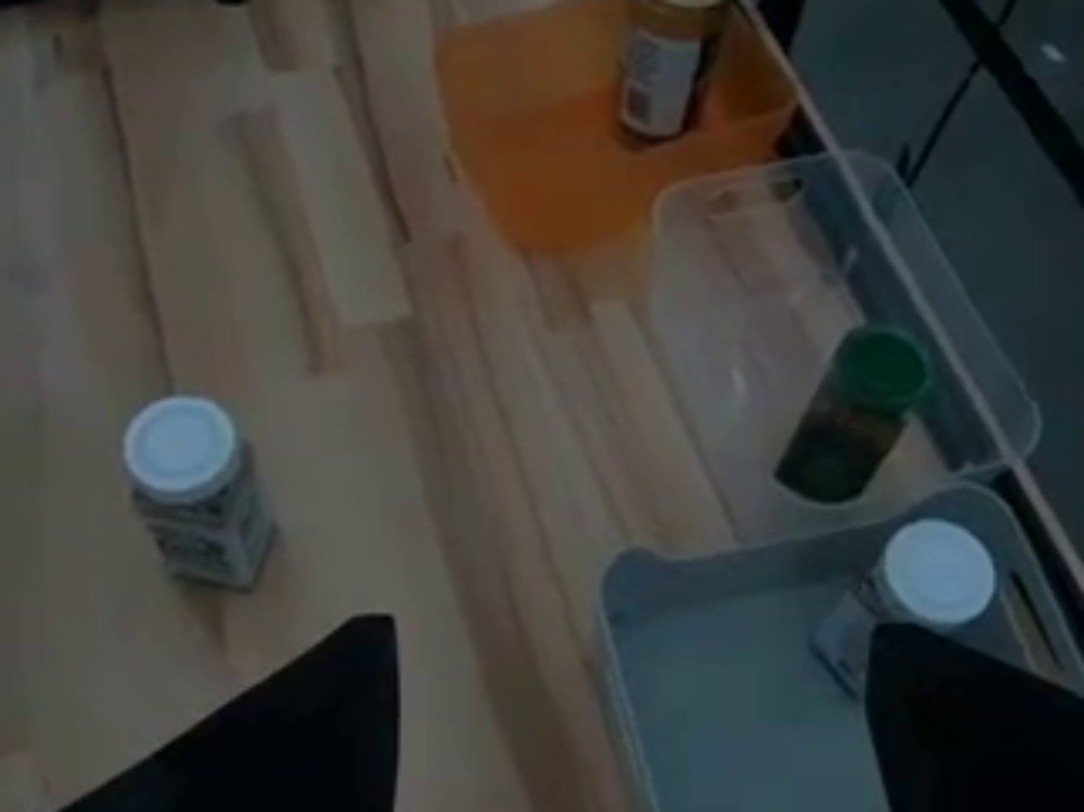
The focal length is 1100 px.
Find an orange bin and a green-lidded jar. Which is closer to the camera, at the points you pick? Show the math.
Orange bin: pixel (563, 180), depth: about 65.9 cm
Green-lidded jar: pixel (880, 379), depth: about 48.2 cm
Comparison: 48.2 < 65.9
Answer: green-lidded jar
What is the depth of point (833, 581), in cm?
54.8
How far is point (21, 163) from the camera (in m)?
0.65
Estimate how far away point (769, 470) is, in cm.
58.8
